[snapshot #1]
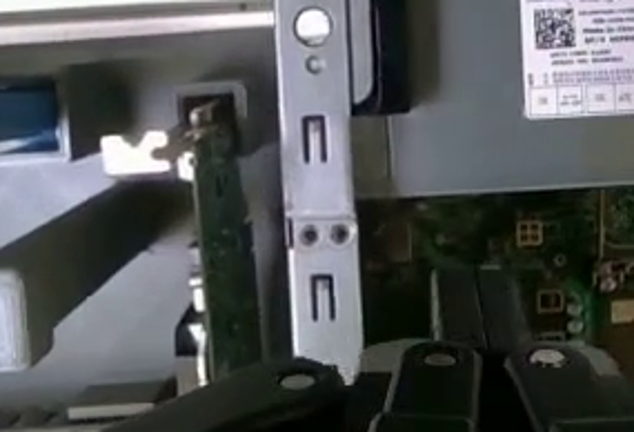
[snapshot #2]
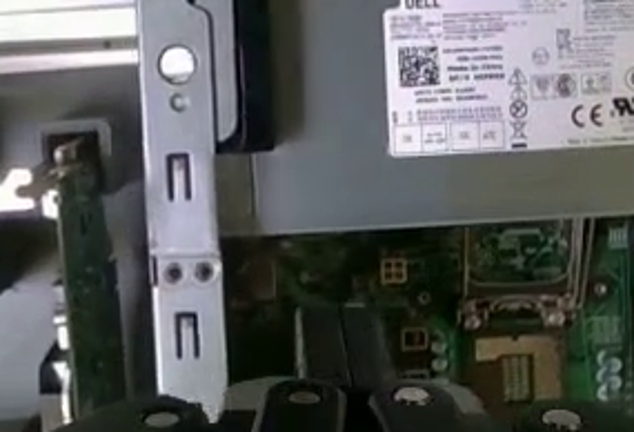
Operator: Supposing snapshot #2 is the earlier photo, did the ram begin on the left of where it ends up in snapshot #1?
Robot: Yes.
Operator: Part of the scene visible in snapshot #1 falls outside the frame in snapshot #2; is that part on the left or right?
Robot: Left.
